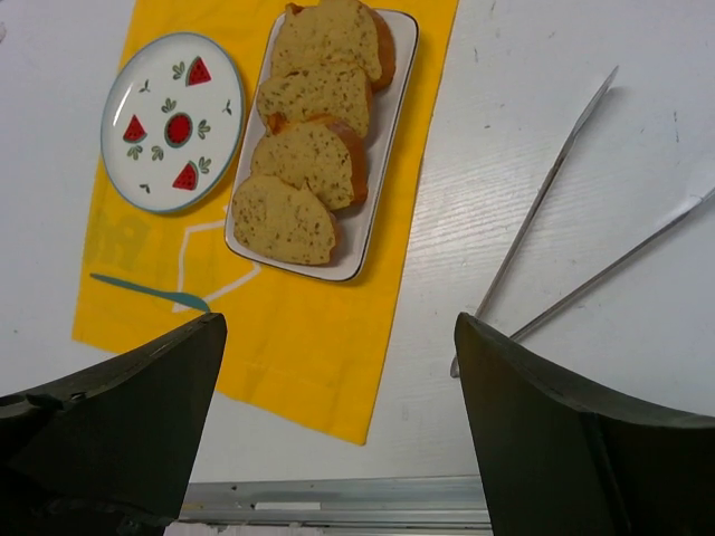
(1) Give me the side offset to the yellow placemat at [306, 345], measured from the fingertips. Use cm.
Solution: 4.6 centimetres left.
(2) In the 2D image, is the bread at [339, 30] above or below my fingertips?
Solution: Above.
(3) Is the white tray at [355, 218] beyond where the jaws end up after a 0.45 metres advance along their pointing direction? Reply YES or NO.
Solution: NO.
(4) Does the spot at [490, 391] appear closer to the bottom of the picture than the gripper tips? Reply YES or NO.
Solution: YES.
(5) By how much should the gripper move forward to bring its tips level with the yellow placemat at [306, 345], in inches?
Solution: 5.5 inches.
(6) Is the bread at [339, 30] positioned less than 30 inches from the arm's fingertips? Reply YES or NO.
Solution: YES.
